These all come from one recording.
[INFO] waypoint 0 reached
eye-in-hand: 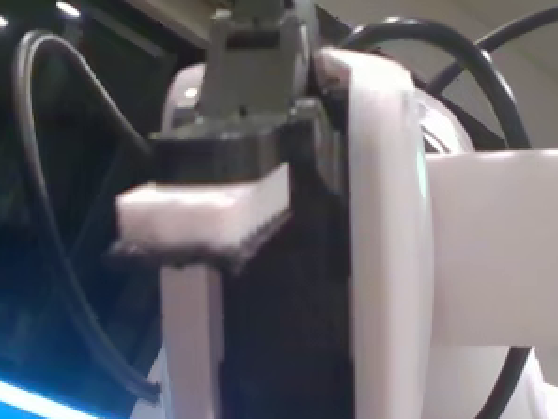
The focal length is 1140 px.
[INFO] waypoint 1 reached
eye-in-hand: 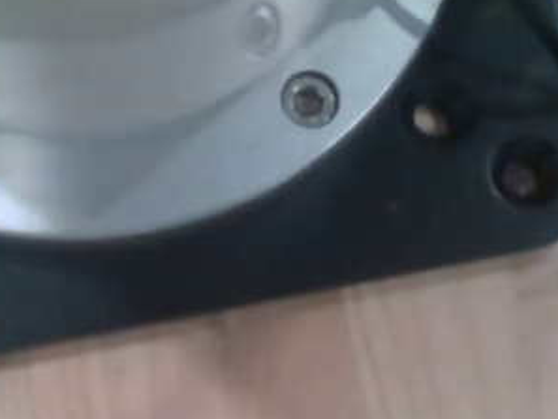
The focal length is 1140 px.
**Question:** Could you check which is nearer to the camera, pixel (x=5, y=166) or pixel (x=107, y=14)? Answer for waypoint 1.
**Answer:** Pixel (x=107, y=14) is closer.

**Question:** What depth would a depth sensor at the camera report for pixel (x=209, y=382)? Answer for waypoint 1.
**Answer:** 18 cm, roughly.

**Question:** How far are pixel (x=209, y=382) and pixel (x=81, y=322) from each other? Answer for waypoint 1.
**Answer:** It comes to 2 cm.

